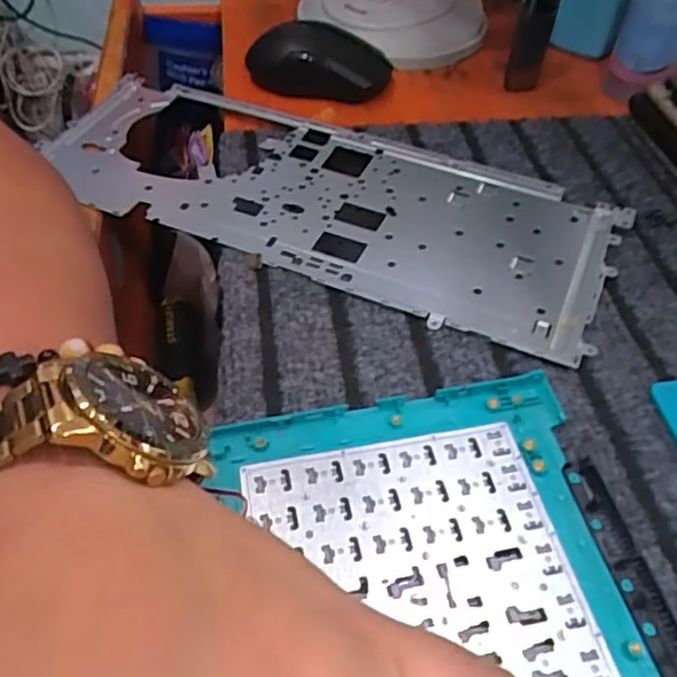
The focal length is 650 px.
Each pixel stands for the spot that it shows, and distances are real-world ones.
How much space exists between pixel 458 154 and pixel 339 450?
0.240 metres

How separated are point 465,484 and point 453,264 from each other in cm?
12.9

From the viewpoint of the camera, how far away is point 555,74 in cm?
51.0

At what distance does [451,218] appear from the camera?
361 mm

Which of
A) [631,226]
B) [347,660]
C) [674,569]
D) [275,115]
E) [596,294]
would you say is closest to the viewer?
[347,660]

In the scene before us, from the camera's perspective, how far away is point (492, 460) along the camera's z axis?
0.256 meters

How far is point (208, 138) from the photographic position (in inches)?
25.66

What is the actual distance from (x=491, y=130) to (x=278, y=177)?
153 mm

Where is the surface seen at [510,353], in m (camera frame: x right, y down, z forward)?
(0.079, 0.007, 0.300)

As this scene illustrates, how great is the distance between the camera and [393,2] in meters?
0.536

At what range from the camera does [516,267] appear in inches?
13.18

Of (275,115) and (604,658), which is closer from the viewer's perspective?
(604,658)

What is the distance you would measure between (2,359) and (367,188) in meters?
0.250

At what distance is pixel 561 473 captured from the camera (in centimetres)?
25.5

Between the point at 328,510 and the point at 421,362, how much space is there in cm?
8.9

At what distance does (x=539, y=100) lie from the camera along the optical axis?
483 millimetres

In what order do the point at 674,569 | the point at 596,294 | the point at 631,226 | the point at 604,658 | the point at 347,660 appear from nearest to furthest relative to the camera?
the point at 347,660, the point at 604,658, the point at 674,569, the point at 596,294, the point at 631,226

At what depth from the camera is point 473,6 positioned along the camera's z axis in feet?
1.787

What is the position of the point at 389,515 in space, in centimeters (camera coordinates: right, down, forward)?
(1.9, 6.5, 23.9)

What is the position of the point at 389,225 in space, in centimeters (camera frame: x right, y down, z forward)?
(2.8, -6.3, 35.8)

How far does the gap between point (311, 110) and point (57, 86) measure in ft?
3.753

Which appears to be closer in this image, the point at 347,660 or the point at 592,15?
the point at 347,660

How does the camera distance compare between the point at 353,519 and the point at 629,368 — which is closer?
the point at 353,519
